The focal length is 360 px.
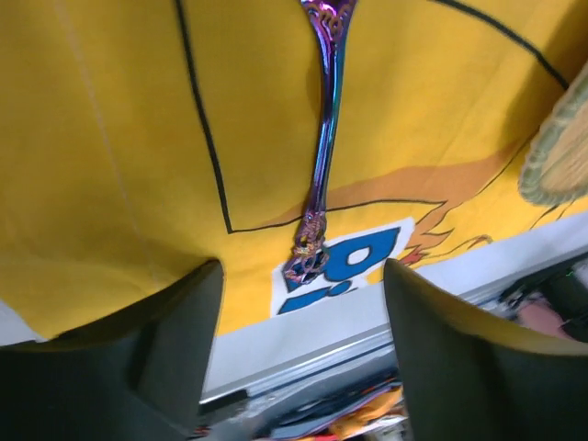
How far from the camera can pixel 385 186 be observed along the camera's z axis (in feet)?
0.47

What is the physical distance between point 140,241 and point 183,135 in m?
0.04

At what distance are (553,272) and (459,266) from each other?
33.8 centimetres

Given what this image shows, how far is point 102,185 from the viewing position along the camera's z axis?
3.44 inches

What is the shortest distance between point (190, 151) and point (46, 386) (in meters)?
0.06

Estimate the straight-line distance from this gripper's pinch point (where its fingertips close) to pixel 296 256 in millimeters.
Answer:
14

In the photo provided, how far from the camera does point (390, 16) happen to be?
0.08 m

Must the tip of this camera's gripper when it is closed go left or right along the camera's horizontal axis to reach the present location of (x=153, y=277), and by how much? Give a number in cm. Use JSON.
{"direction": "left", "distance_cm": 5.3}

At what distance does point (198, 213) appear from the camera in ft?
0.36

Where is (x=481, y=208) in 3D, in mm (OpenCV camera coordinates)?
(106, -8, 206)

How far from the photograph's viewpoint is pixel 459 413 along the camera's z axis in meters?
0.07

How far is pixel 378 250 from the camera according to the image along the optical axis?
0.20m

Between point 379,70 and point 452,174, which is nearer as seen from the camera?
point 379,70

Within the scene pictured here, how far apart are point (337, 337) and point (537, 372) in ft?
1.04

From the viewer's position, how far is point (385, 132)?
116 millimetres

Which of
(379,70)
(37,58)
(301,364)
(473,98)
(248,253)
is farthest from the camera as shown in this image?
(301,364)

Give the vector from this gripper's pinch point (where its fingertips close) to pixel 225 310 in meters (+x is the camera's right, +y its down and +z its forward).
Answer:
(-0.038, 0.026, 0.033)

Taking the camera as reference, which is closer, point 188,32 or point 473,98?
point 188,32

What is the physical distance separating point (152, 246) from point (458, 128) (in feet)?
0.38

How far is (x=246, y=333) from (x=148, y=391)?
0.17 meters

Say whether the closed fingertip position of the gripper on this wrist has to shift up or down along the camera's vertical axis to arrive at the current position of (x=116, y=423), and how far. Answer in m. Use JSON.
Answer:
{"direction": "down", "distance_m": 0.017}

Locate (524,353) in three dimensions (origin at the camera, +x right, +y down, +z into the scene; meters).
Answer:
(0.029, 0.017, 0.045)

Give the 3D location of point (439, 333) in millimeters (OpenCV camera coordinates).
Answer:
(29, 23, 74)

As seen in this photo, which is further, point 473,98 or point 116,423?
point 473,98

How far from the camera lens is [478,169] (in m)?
0.16

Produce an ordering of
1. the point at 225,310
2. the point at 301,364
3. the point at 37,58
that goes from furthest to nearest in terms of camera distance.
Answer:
the point at 301,364, the point at 225,310, the point at 37,58

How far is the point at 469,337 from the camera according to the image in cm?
7.1
